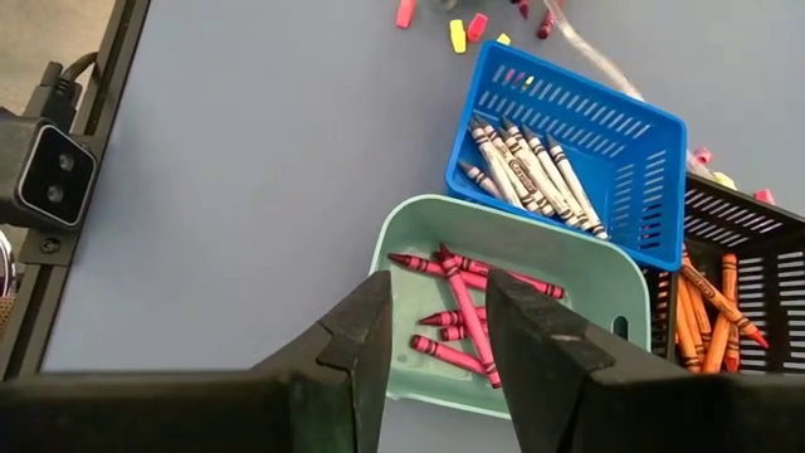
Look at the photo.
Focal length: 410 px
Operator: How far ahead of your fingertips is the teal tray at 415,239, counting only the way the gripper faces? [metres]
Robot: 0.145
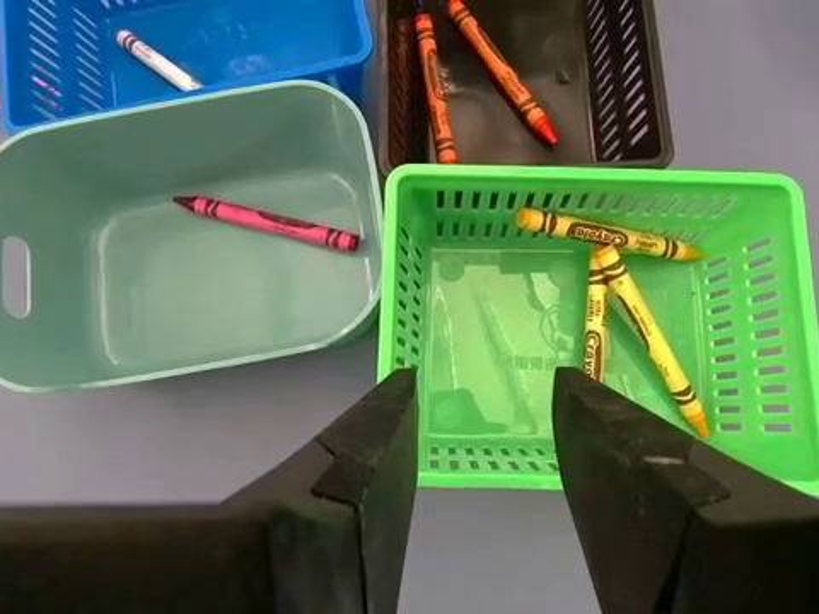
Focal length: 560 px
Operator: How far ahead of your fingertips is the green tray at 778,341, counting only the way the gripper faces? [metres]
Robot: 0.092
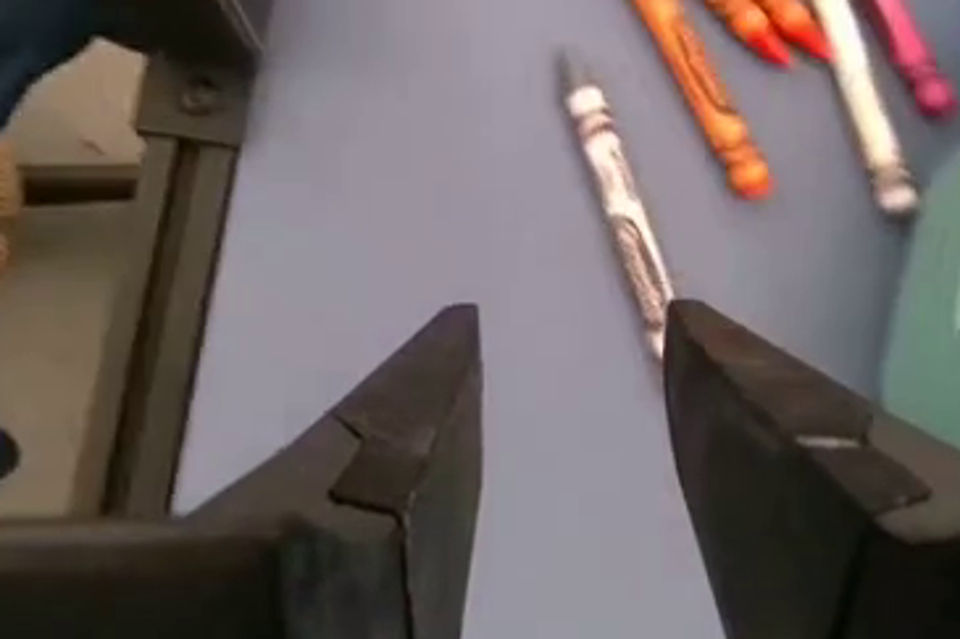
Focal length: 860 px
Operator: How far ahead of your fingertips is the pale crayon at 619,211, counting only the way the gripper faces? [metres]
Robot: 0.093
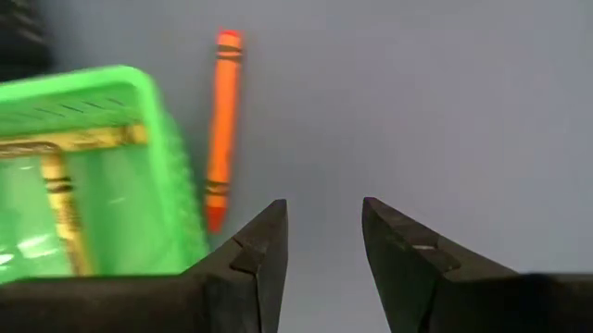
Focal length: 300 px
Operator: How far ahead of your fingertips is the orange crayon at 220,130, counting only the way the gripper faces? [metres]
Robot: 0.041
